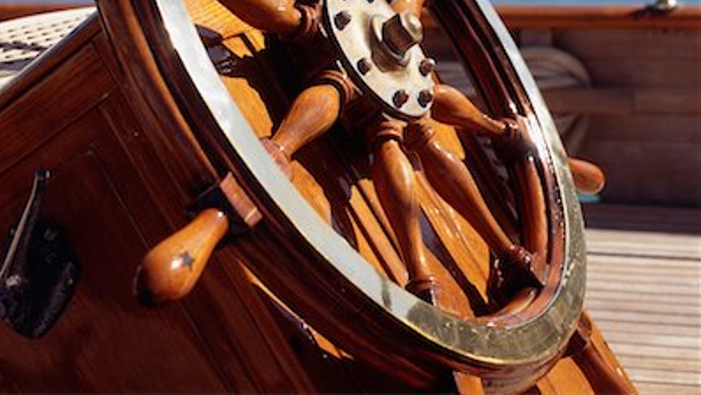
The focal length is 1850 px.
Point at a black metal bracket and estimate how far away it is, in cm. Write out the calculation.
Pixel: (34, 270)
Edge pixels: (27, 335), (43, 170)
Size in pixels = √((43 − 27)² + (335 − 170)²) = 166 px
True size ≈ 19.3 cm
Depth = focal length × true size ÷ size in pixels = 1850 × 19.3 ÷ 166 = 215.1 cm
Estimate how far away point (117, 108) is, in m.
2.108
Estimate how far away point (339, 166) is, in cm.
227.6
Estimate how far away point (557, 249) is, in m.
2.295
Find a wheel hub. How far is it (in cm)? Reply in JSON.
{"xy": [379, 48], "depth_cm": 221.8}
